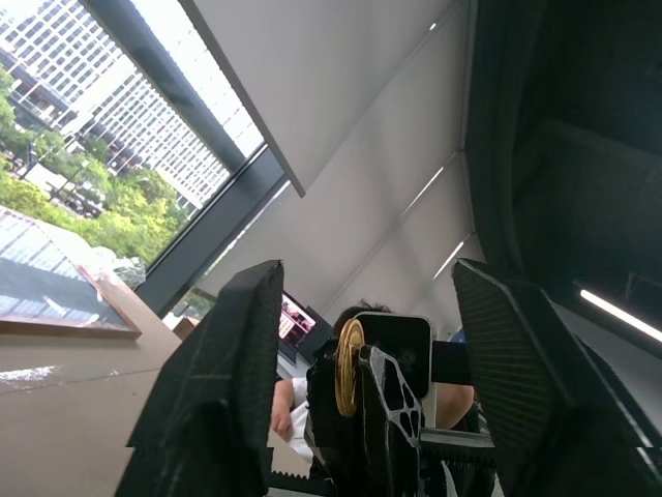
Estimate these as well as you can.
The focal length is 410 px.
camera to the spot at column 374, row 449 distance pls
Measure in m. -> 0.099
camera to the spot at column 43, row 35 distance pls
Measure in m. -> 1.217
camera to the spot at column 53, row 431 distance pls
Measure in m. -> 0.329
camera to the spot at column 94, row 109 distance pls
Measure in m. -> 1.406
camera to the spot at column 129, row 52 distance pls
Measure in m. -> 1.322
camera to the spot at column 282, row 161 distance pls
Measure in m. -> 1.484
